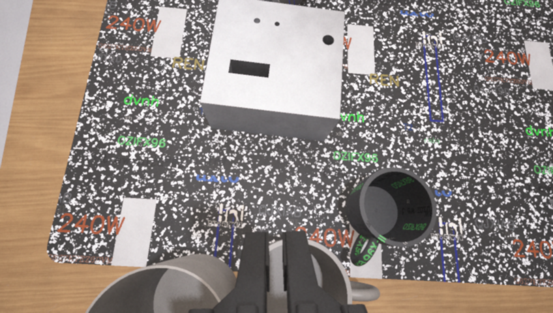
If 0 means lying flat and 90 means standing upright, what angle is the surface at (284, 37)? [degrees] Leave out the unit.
0
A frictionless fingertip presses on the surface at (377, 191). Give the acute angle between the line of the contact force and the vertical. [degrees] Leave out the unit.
1
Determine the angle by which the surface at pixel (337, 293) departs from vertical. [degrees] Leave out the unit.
2
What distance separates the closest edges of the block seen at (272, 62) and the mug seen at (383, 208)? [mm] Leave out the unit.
63
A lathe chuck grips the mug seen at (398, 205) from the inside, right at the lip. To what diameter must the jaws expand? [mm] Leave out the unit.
68
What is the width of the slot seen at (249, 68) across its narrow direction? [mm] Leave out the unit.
16
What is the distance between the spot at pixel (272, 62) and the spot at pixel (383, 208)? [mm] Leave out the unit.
210
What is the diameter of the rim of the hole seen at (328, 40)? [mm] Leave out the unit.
13
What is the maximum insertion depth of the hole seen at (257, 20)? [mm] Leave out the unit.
7
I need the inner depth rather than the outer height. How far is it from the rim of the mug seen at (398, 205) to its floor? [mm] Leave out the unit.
62
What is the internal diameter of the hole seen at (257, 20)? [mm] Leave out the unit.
7
